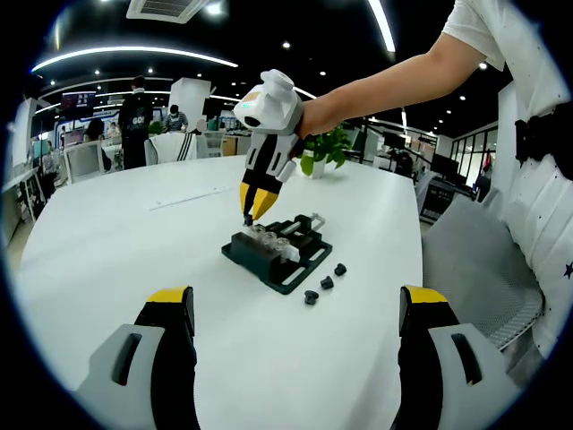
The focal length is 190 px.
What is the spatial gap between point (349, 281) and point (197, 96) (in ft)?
17.71

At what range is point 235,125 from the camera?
523.0cm

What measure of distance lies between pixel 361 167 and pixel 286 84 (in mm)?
1572

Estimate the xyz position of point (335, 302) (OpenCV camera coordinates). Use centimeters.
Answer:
(5.5, 12.6, 23.3)

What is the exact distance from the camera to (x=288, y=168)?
0.849 feet

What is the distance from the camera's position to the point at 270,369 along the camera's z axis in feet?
0.45

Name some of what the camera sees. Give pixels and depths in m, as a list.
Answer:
- dark vise (280,258): 0.248 m

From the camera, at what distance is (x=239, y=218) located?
1.389 feet

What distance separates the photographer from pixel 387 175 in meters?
1.48

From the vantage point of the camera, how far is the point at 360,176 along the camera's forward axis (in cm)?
117.8

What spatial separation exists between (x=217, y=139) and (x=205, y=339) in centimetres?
304.3

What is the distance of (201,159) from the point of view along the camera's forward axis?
1.04 metres

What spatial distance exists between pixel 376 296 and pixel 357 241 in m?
0.16

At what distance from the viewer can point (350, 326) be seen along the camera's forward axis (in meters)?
0.20

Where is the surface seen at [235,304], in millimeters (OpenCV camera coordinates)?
(-74, 118, 208)

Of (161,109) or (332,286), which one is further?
(161,109)

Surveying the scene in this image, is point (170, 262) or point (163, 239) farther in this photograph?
point (163, 239)

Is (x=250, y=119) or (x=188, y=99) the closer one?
(x=250, y=119)
